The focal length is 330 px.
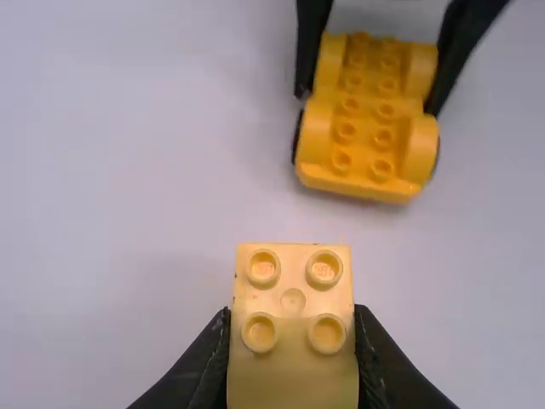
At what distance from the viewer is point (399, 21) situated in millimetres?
219

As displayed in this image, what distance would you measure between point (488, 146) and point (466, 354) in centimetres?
10.8

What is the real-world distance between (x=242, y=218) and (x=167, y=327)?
0.178ft

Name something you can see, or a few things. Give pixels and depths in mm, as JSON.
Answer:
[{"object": "studded brick", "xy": [291, 298], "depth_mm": 88}]

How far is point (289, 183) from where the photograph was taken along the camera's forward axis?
16.0 centimetres

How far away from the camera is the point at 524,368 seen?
0.127 m

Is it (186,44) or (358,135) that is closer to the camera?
(358,135)

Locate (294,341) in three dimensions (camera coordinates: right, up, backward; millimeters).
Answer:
(4, -34, -84)

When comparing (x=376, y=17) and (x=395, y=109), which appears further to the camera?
(x=376, y=17)

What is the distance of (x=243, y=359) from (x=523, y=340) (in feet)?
0.388

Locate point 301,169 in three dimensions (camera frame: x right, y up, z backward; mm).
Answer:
(9, 17, -144)

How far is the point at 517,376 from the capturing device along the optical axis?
0.412ft

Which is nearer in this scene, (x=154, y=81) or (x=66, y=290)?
(x=66, y=290)

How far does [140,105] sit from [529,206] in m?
0.204

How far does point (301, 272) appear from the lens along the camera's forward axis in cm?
9.2

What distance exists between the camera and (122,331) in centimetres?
12.8

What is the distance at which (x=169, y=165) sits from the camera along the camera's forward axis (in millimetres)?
162

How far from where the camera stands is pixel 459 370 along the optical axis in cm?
12.6
